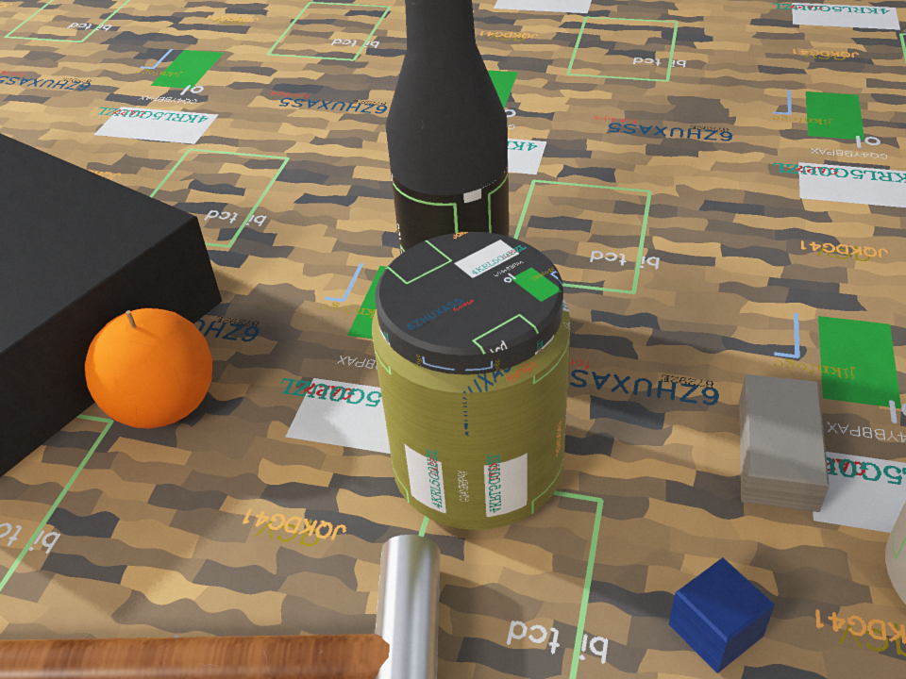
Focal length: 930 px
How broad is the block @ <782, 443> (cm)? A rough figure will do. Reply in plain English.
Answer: A gripper closing on the block @ <782, 443> needs an opening of about 4 cm.
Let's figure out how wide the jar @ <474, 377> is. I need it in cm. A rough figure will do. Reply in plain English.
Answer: From the image, the width of the jar @ <474, 377> is estimated at 8 cm.
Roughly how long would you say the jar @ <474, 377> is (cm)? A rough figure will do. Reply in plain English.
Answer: The length of the jar @ <474, 377> is about 14 cm.
